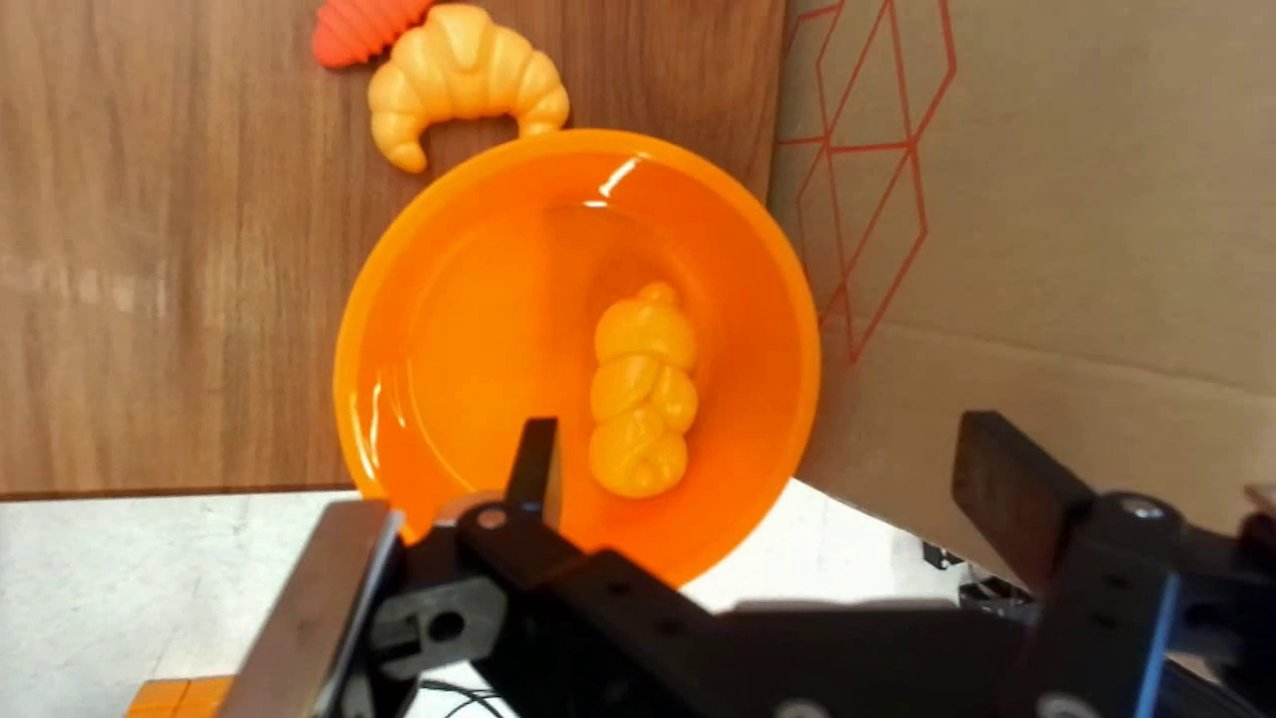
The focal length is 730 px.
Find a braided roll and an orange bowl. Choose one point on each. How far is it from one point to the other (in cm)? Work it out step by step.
Braided roll: pixel (644, 400), depth ≈ 26.2 cm
Orange bowl: pixel (582, 212), depth ≈ 27.0 cm
Gap in the image plane ≈ 7.3 cm
Depth gap = 27.0 - 26.2 = 0.8 cm
Distance = sqrt(gap in the image plane^2 + depth gap^2) = sqrt(7.3^2 + 0.8^2) = 7.3 cm
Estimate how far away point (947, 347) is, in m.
0.232
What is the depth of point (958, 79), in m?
0.232
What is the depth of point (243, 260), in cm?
24.4
